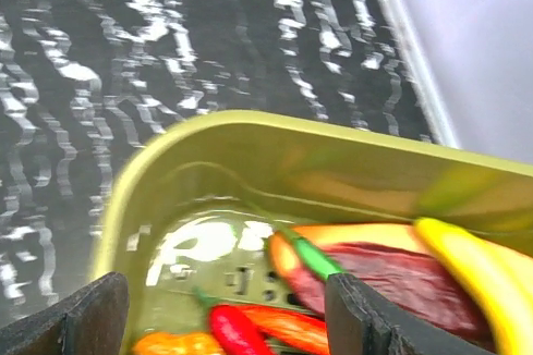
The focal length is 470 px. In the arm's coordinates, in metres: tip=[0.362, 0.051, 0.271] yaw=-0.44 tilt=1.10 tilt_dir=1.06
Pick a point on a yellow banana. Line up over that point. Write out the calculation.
Yellow banana: at (521, 332)
Where the gripper would land: (196, 313)
Gap right in the picture ~ 0.218 m
Gap up in the picture ~ -0.017 m
Picture right, in the arm's axes = (cos(yaw), sin(yaw)) = (cos(-0.44), sin(-0.44)) = (0.905, -0.426)
Picture up, in the arm's axes = (-sin(yaw), cos(yaw)) = (0.426, 0.905)
Move = gap right * picture right + gap up * picture up = 0.218 * (0.905, -0.426) + (-0.017) * (0.426, 0.905) = (0.190, -0.108) m
New position = tip + move = (0.362, 0.051) + (0.190, -0.108) = (0.552, -0.057) m
Length of the move = sqrt(0.190**2 + (-0.108)**2) = 0.219 m
Lined up before the move (within 0.02 m)? 0.219 >= 0.02, so no
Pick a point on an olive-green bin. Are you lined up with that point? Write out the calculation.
Olive-green bin: at (323, 173)
Where the gripper would land: (196, 313)
Gap right in the picture ~ 0.080 m
Gap up in the picture ~ 0.089 m
Picture right, in the arm's axes = (cos(yaw), sin(yaw)) = (cos(-0.44), sin(-0.44)) = (0.905, -0.426)
Picture up, in the arm's axes = (-sin(yaw), cos(yaw)) = (0.426, 0.905)
Move = gap right * picture right + gap up * picture up = 0.080 * (0.905, -0.426) + 0.089 * (0.426, 0.905) = (0.110, 0.046) m
New position = tip + move = (0.362, 0.051) + (0.110, 0.046) = (0.472, 0.097) m
Length of the move = sqrt(0.110**2 + 0.046**2) = 0.119 m
Lined up (within 0.02 m)? 0.119 >= 0.02, so no
